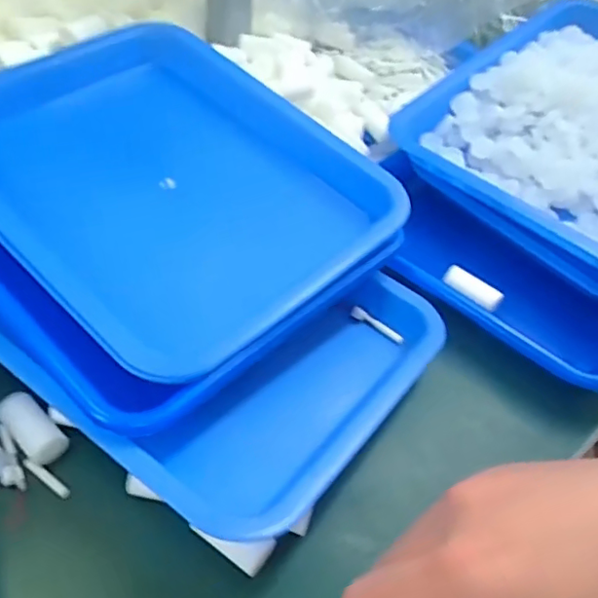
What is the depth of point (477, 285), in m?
0.427
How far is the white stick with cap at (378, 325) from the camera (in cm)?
41.7
